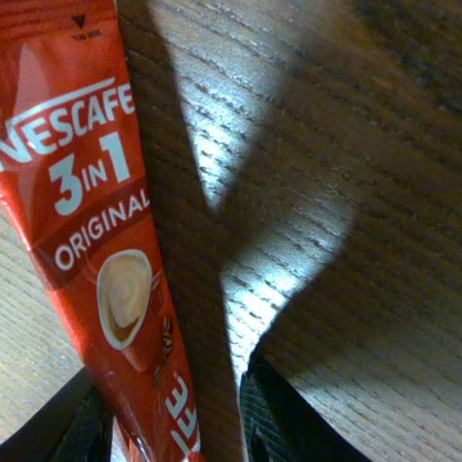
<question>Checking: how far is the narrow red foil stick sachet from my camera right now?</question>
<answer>2.5 inches</answer>
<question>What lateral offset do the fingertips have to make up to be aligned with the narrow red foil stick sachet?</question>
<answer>0.8 inches to the left</answer>
